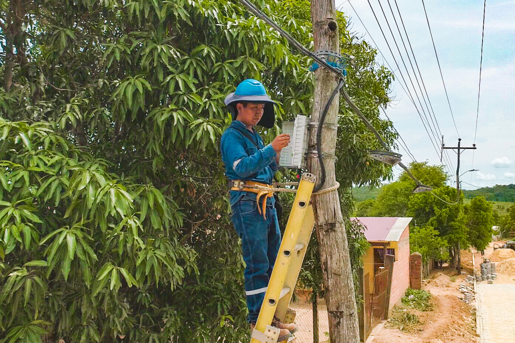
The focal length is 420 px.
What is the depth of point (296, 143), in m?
2.57
